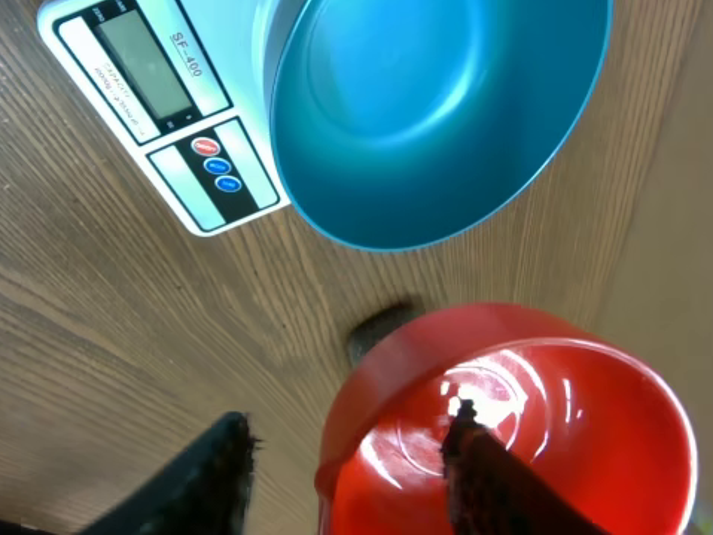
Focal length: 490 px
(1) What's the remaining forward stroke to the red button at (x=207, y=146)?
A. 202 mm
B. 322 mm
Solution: A
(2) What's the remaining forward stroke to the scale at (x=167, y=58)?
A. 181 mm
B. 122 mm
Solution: A
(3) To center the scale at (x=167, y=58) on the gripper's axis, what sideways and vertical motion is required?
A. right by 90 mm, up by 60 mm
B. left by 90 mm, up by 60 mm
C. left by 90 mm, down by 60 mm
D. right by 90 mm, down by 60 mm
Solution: B
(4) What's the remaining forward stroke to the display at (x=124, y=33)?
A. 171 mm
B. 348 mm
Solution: A
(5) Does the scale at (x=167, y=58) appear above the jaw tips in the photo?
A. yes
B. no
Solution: A
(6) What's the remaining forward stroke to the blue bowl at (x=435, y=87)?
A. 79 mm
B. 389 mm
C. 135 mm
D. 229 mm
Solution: D
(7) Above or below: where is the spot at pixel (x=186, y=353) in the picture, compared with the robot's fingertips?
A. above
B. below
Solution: A
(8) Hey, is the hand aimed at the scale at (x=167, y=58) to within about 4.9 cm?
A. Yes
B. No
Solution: B
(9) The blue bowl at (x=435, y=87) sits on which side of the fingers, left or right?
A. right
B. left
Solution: A
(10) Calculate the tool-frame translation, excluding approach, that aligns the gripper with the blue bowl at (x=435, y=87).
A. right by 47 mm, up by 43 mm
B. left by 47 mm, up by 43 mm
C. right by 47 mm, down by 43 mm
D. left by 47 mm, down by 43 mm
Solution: A
